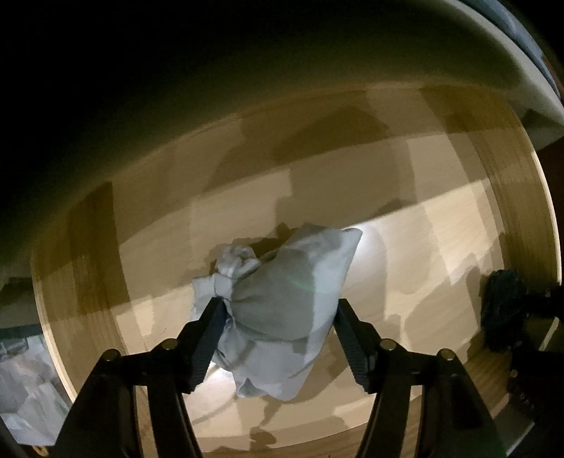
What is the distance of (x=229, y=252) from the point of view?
13.0 centimetres

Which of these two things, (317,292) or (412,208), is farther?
(412,208)

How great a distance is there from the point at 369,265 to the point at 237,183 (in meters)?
0.108

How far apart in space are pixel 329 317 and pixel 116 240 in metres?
0.176

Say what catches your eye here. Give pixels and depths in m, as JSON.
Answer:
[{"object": "crumpled white underwear", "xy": [282, 303], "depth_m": 0.098}]

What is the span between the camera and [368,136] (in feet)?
0.490

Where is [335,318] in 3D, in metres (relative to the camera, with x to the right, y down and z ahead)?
(0.030, 0.041, 0.107)

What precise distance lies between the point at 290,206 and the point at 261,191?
0.023 meters

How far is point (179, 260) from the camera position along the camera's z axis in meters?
0.144

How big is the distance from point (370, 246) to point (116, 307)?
209mm

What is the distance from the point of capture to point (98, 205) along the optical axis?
15.3cm

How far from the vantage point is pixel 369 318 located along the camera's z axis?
13.2cm

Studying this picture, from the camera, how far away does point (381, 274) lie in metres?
0.136

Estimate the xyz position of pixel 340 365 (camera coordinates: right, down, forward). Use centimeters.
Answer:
(4.3, 8.7, 12.9)

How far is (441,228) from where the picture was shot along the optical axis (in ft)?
0.451

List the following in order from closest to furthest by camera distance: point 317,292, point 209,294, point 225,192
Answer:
point 317,292
point 209,294
point 225,192

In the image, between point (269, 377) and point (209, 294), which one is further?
point (209, 294)

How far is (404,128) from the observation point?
149mm
